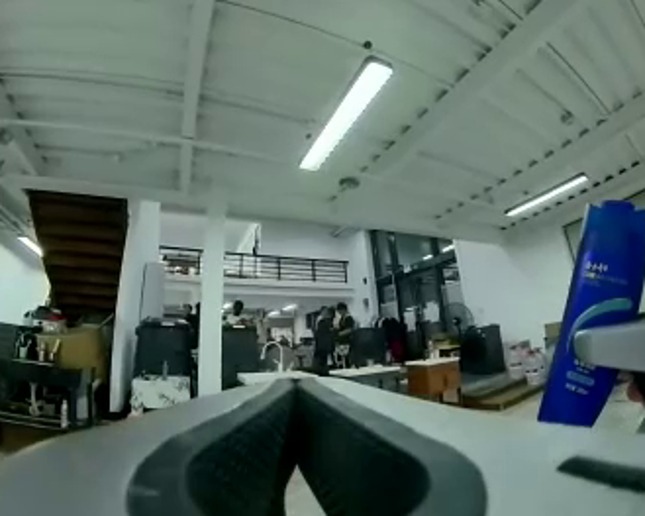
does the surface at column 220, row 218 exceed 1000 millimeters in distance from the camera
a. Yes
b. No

a. Yes

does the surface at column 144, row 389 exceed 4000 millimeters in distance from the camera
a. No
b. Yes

a. No

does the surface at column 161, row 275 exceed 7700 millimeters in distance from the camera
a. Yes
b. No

b. No

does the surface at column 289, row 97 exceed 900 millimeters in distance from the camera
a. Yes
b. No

a. Yes

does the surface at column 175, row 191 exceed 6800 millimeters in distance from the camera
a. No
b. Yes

a. No

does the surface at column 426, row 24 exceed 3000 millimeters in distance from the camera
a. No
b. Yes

a. No

